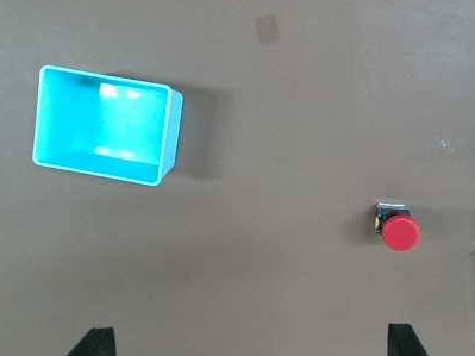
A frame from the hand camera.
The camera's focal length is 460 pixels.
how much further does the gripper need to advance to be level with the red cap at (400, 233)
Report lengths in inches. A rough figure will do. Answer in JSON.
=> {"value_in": 12}
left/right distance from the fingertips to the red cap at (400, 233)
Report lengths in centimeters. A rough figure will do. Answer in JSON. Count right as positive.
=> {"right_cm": 13}
